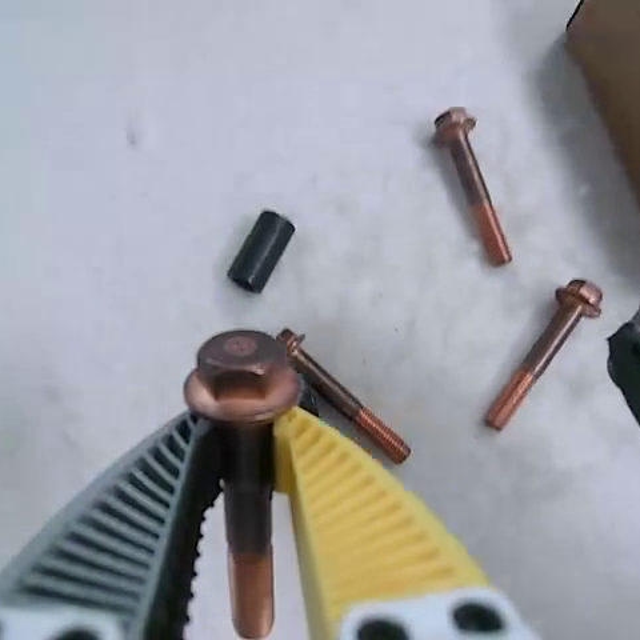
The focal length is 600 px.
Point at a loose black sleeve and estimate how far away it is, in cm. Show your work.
Position in the image: (260, 248)
Endpoints: (241, 286), (281, 215)
Apparent span = √((281 − 241)² + (286 − 215)²) = 81 px
Real span ≈ 3.8 cm
Distance = focal length × real span ÷ apparent span = 600 × 3.8 ÷ 81 = 28.1 cm
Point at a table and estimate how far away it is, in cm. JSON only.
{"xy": [383, 200], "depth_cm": 29.0}
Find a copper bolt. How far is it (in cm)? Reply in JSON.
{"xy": [238, 495], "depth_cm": 12.4}
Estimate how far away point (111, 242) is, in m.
0.298
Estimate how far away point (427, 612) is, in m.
0.075
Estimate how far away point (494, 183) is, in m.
0.286
